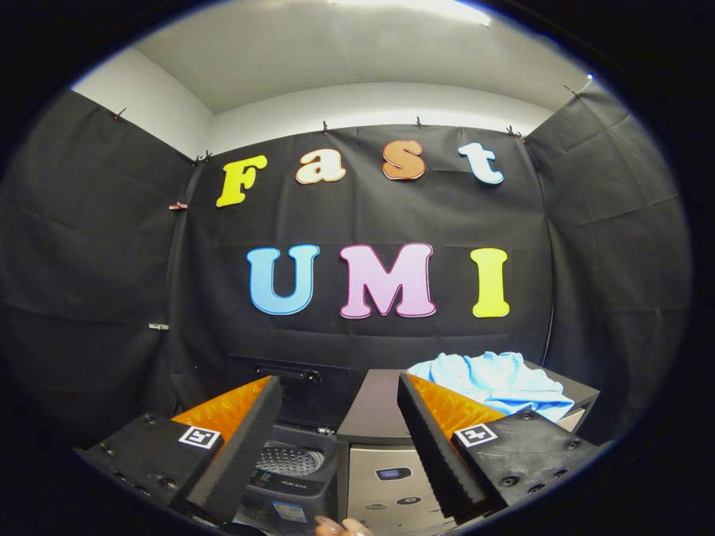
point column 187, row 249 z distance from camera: 105 cm
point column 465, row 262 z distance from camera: 88 cm
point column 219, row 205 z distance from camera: 108 cm
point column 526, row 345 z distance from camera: 78 cm
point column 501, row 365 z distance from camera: 35 cm
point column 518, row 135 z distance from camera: 96 cm
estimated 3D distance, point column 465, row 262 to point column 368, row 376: 65 cm
